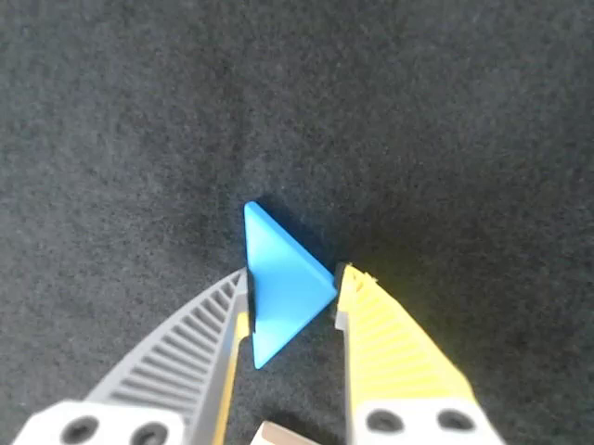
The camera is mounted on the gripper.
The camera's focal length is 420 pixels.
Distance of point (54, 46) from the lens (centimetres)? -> 12.1
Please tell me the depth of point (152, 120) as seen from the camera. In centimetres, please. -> 12.1
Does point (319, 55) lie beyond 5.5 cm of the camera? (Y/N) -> Y
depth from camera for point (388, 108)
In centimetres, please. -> 11.1
